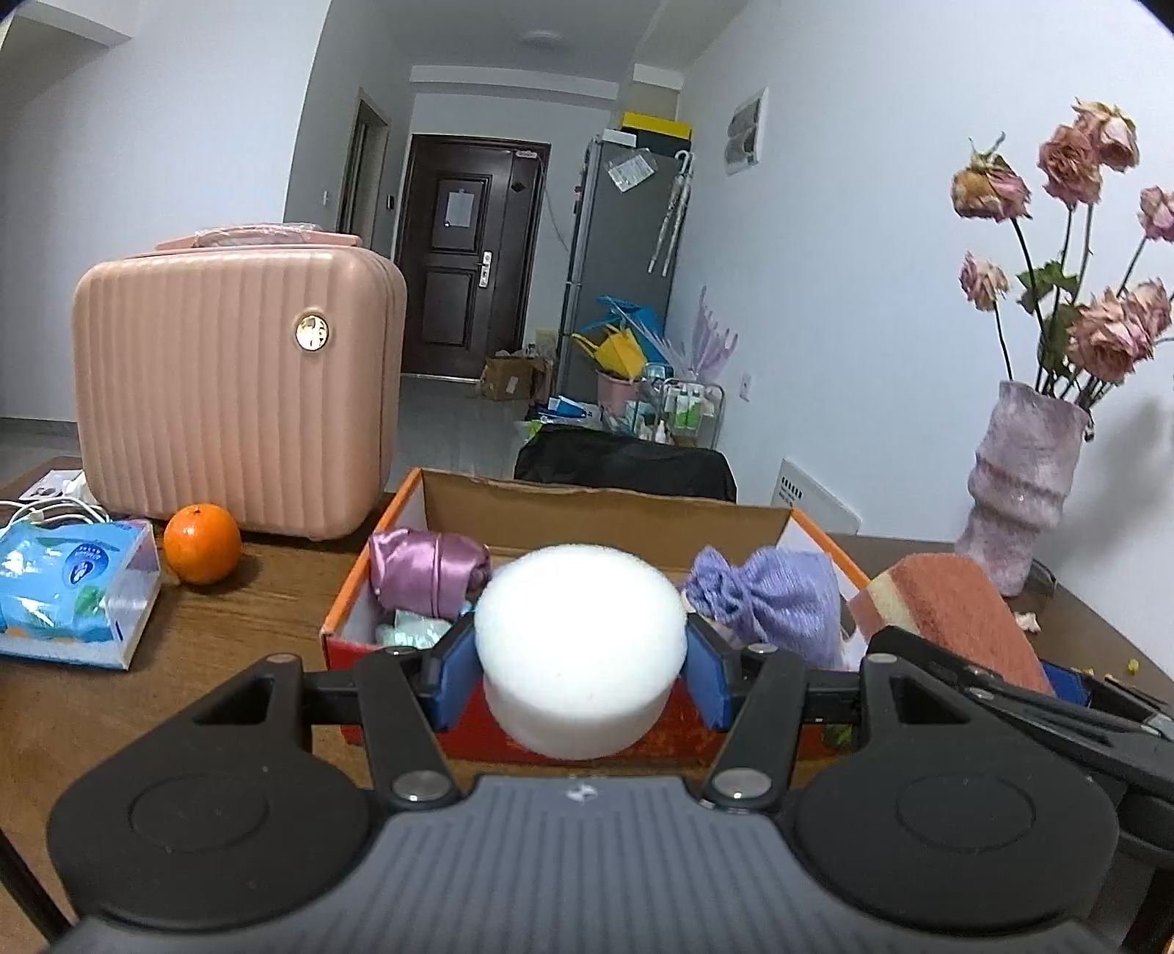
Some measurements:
### Which direction, left or right, would you tug the pink ribbed suitcase at (238, 359) to get it nearer the middle of the image?
A: right
B: left
A

### With columns numbered from the right edge, is the column shift that would bring the pink ribbed suitcase at (238, 359) to the centre negative or positive?
A: negative
B: positive
A

